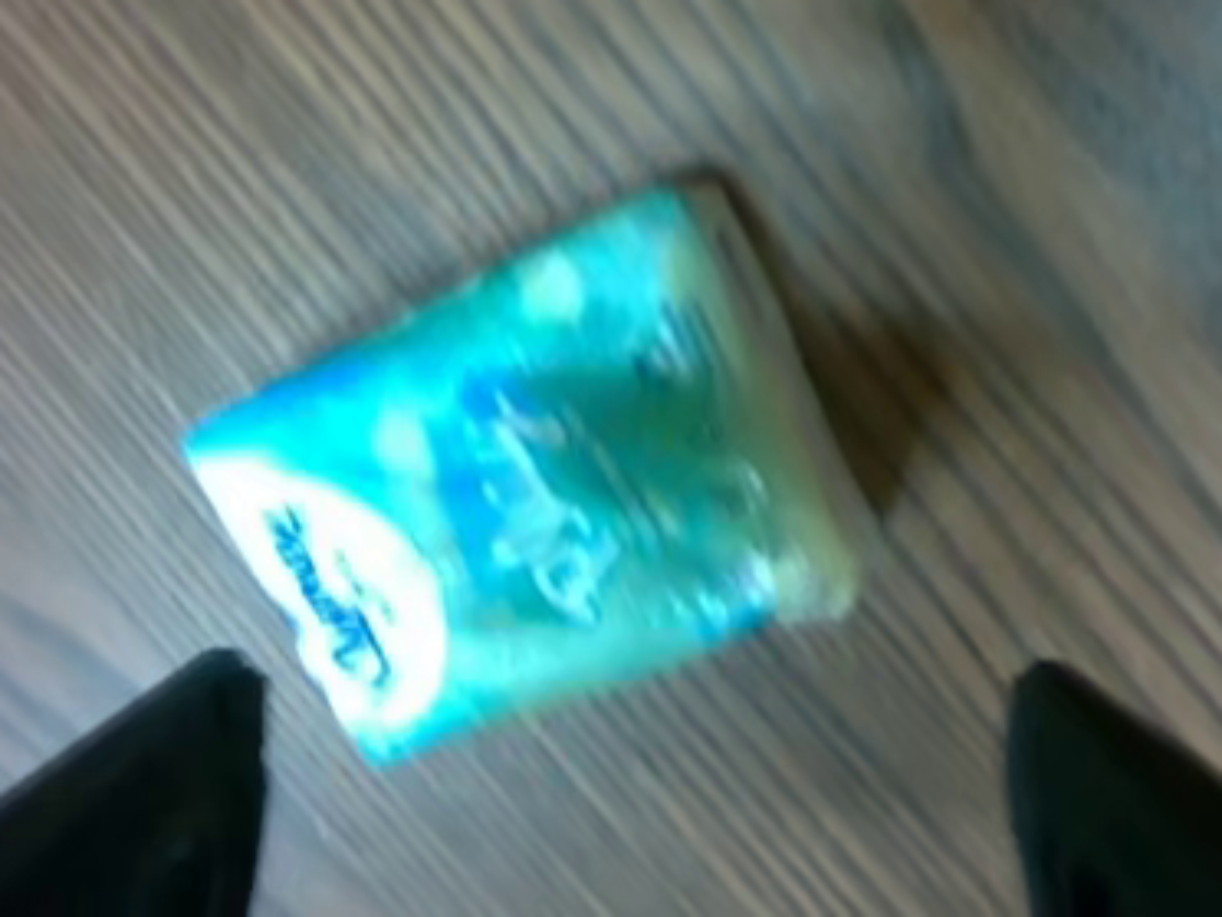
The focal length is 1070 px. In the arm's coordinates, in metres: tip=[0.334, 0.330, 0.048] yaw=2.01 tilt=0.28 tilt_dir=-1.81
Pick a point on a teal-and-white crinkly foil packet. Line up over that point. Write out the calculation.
Teal-and-white crinkly foil packet: pixel (530, 494)
Spot straight below the gripper: (714, 576)
Gap right in the image ≈ -0.020 m
Gap up in the image ≈ 0.009 m
Image right, in the arm's axes = (cos(yaw), sin(yaw)) = (cos(2.01), sin(2.01)) = (-0.425, 0.905)
Image up, in the arm's axes = (-sin(yaw), cos(yaw)) = (-0.905, -0.425)
Move = gap right * image right + gap up * image up = -0.020 * (-0.425, 0.905) + 0.009 * (-0.905, -0.425) = (0.000, -0.022) m
New position = tip + move = (0.334, 0.330) + (0.000, -0.022) = (0.334, 0.308) m
Length of the move = sqrt(0.000^2 + (-0.022)^2) = 0.022 m
Lined up before moving (within 0.02 m)? 0.022 >= 0.02, so no
